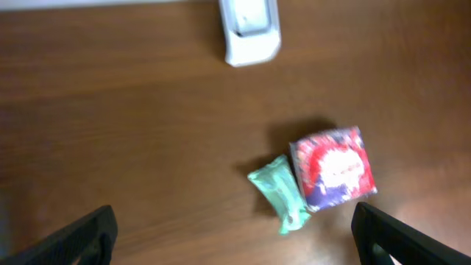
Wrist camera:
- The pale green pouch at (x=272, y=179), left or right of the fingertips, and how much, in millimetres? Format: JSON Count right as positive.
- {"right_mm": 62}
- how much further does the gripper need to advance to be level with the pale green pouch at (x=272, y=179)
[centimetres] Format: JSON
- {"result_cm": 26.2}
